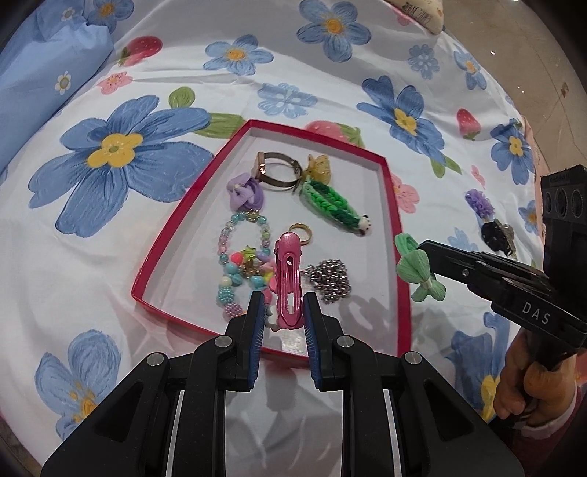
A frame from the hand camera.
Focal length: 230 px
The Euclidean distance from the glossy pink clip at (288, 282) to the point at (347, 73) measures 51.8 cm.
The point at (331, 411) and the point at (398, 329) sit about 8.9 cm from each other.
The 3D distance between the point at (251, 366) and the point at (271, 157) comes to 25.3 cm.
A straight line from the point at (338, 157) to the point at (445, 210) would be 20.7 cm long.
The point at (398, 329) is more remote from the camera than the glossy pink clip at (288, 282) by 3.8 cm.
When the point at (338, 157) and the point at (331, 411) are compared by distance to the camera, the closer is the point at (331, 411).
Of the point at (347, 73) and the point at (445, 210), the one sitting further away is the point at (347, 73).
